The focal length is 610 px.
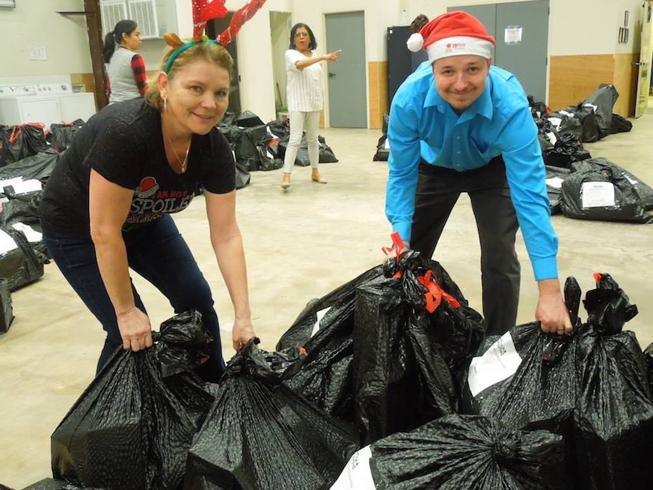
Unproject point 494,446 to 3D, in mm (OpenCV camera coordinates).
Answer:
(288, 347, 1042)

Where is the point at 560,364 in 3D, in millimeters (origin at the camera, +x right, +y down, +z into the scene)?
(537, 274, 1382)

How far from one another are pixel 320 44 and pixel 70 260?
9.07 m

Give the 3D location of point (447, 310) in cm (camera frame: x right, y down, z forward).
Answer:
(30, 16, 150)

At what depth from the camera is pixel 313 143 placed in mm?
5342

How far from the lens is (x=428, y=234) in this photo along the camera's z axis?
206cm

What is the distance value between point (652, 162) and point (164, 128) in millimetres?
5724

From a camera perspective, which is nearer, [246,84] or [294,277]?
[294,277]

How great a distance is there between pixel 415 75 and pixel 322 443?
1.11 meters

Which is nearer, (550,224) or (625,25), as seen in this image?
(550,224)

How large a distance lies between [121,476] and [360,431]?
558 millimetres

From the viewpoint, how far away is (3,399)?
206 cm

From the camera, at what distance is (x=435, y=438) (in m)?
1.12

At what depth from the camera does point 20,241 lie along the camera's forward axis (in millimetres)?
3172

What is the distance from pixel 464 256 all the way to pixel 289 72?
97.8 inches

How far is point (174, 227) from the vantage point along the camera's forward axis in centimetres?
173

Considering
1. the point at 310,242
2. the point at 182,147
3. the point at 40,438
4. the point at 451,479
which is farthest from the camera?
the point at 310,242

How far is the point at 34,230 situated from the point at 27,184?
752 millimetres

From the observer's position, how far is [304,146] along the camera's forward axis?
656 cm

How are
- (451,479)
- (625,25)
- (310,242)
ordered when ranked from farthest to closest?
(625,25), (310,242), (451,479)

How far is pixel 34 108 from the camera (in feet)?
23.7

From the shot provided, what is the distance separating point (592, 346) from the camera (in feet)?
4.43

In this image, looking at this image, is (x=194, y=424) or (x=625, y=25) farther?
(x=625, y=25)
